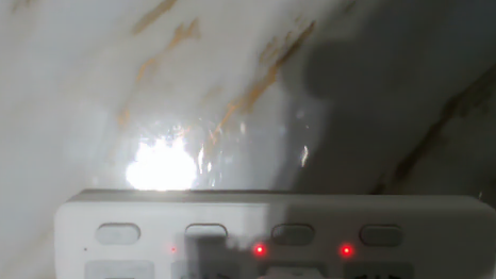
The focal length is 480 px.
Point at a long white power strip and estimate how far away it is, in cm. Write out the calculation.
Location: (163, 252)
Endpoints: (55, 265), (493, 265)
Size in pixels = 493 - 55 = 438 px
True size: about 19.8 cm
Distance = focal length * true size / size in pixels = 480 * 19.8 / 438 = 21.7 cm
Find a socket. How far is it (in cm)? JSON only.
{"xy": [369, 275], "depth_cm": 21.1}
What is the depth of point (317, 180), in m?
0.257
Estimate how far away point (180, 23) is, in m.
0.247
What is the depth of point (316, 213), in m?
0.208
